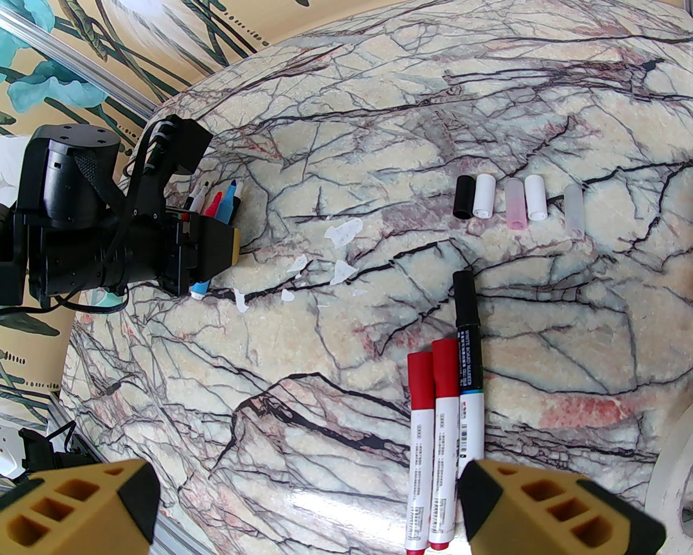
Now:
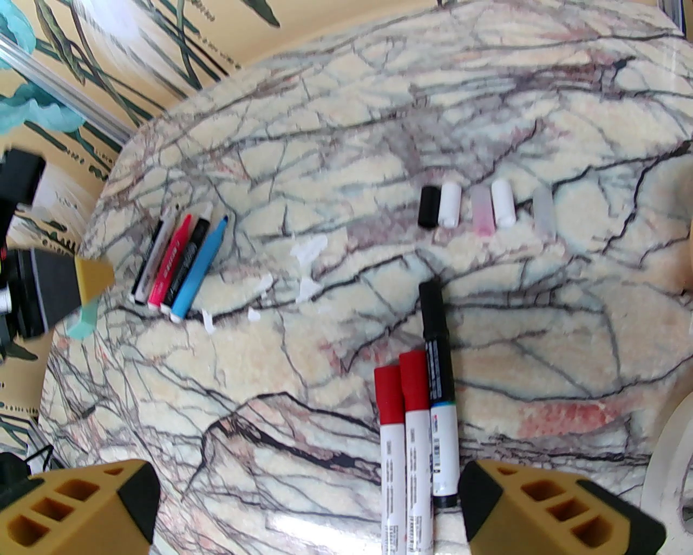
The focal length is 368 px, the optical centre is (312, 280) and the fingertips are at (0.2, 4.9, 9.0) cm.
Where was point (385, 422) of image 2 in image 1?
[416, 407]
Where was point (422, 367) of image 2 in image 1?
[454, 355]
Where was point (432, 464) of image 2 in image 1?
[458, 449]
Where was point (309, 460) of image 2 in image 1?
[339, 441]
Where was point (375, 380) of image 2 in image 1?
[408, 365]
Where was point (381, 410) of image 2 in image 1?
[413, 395]
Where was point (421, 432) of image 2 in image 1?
[450, 417]
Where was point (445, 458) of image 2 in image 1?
[471, 444]
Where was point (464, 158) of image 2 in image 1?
[498, 149]
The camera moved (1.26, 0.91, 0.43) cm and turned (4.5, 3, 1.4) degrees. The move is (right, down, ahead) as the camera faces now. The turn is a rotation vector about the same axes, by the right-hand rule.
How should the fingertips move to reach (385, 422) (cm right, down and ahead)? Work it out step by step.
Match in image 1: (416, 407)
Lens distortion: too large to triangulate
Depth ~ 20.8 cm
Right of the camera ~ 4.5 cm
Down from the camera ~ 8.6 cm
Offset = (right, down, depth) - fingertips = (4.5, 8.6, 20.8) - (0.2, 4.9, 9.0) = (4.3, 3.7, 11.8) cm
Between the fingers? no
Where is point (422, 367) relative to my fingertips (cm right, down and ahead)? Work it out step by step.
Match in image 1: (454, 355)
Lens distortion: too large to triangulate
Depth ~ 21.0 cm
Right of the camera ~ 6.7 cm
Down from the camera ~ 5.2 cm
Offset = (right, down, depth) - fingertips = (6.7, 5.2, 21.0) - (0.2, 4.9, 9.0) = (6.5, 0.3, 12.0) cm
Between the fingers? no
